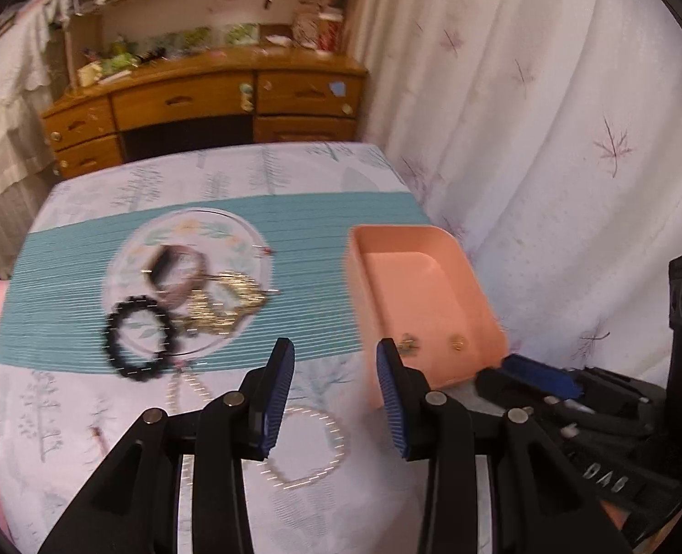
Query: Depth estimate for the point at <553, 203>, please.
[A] 0.15 m
[B] 0.28 m
Result: B
Query: how far the point at <505, 252> from the point at <553, 203>
[A] 0.35 m
[B] 0.11 m
[C] 0.20 m
Result: B
Query: what is distance of the point at <156, 78> to the camera
[A] 0.21 m
[B] 0.34 m
[C] 0.88 m
[D] 0.55 m
Result: D
Query: Is the camera closer to the point at <214, 204> than to the point at <300, 335>?
[A] No
[B] Yes
Result: A
Query: Along the viewing direction, how far away is the point at <259, 175>?
[A] 0.16 m
[B] 0.25 m
[C] 0.39 m
Result: C
